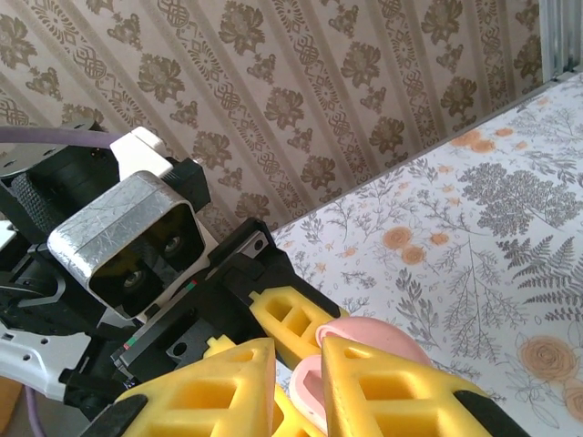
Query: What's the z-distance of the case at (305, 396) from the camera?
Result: 12.5cm
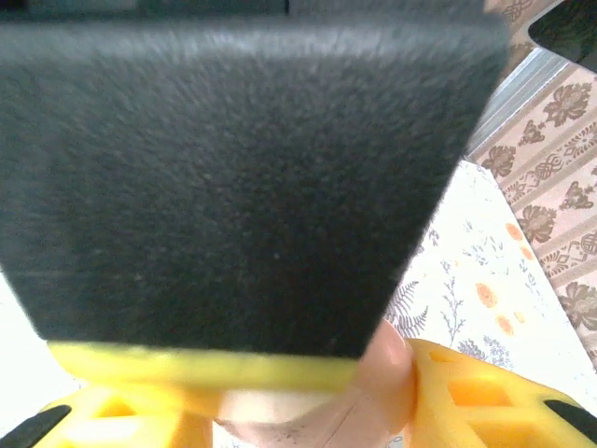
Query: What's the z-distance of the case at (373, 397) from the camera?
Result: 7.1cm
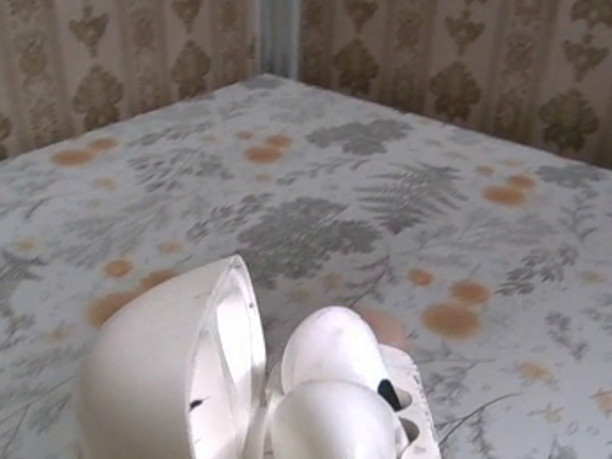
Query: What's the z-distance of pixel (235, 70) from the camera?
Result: 92.7cm
